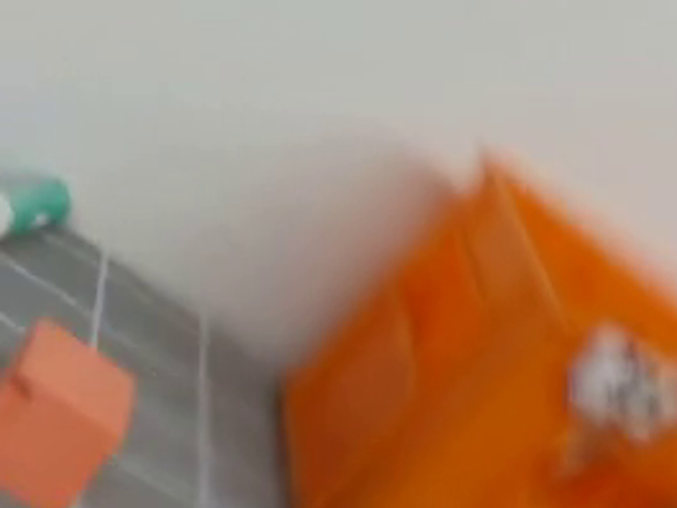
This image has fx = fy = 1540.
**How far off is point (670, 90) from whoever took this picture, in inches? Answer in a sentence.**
Seen from the camera, point (670, 90) lies at a depth of 24.7in.

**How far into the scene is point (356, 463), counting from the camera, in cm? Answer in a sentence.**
Point (356, 463) appears at a camera distance of 54.6cm.

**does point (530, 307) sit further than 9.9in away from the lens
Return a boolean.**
true

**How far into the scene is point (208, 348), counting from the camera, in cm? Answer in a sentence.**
The z-distance from the camera to point (208, 348) is 62.0cm.

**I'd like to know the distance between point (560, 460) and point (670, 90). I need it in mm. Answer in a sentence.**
The straight-line distance between point (560, 460) and point (670, 90) is 179mm.

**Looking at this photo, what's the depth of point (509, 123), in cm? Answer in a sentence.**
Looking through the camera, point (509, 123) is about 62.5cm away.

